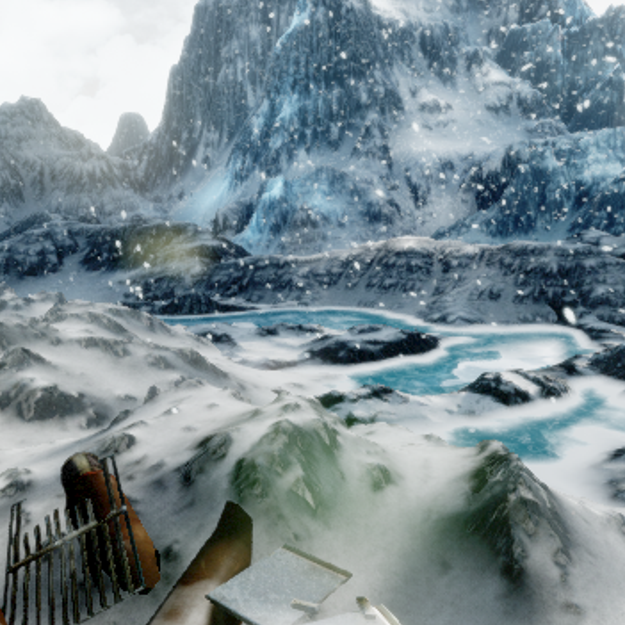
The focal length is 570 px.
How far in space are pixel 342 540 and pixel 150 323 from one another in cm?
815

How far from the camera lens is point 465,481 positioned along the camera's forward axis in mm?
3421

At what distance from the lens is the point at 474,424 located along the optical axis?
23.3 feet

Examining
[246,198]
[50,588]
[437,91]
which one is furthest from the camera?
[437,91]

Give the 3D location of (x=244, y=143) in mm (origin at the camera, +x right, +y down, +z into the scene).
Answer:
(-4890, -11910, 39620)

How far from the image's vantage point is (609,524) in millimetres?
3157

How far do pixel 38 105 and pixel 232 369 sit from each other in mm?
39880

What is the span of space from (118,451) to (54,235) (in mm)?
21655

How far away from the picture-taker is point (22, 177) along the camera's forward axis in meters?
35.1

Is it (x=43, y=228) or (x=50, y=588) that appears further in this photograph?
(x=43, y=228)

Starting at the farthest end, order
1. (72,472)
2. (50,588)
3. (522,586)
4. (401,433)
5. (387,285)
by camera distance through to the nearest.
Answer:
(387,285), (401,433), (72,472), (522,586), (50,588)

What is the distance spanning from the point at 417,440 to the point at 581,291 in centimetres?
898

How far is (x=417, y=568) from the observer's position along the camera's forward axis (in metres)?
2.87

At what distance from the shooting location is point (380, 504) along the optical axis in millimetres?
3263

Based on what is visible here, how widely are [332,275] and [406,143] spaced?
70.8 ft

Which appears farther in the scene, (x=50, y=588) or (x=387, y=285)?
(x=387, y=285)

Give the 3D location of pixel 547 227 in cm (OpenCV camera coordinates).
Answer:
(970, -366, 2627)

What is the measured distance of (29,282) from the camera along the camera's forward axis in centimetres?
1868

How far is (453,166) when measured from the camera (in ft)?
105

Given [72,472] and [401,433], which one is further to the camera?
[401,433]

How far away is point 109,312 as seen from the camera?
1018cm

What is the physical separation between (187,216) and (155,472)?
39.1 m

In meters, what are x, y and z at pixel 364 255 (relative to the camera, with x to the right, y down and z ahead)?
(1.41, -1.70, 17.34)
